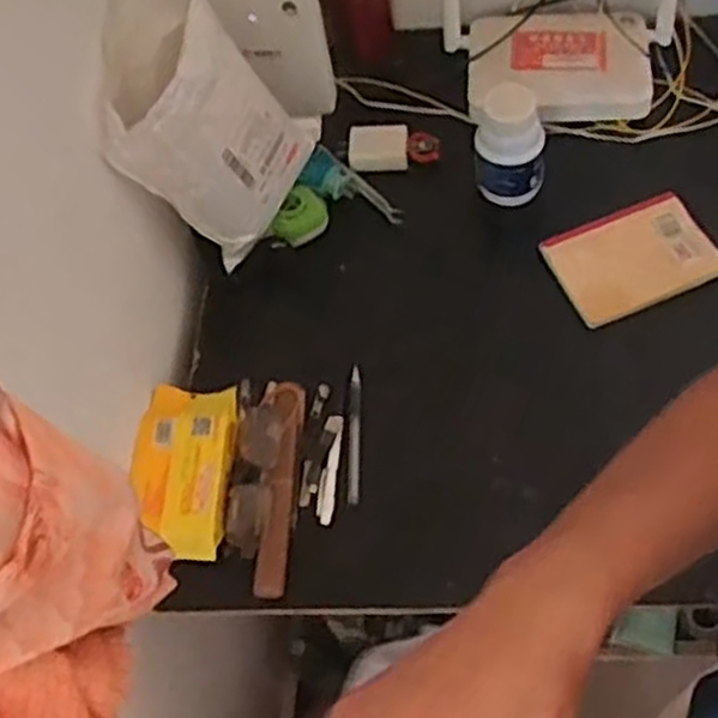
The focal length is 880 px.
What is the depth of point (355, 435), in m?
0.765
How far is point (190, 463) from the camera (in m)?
0.725
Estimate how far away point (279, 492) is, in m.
0.733
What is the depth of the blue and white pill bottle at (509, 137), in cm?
85.1
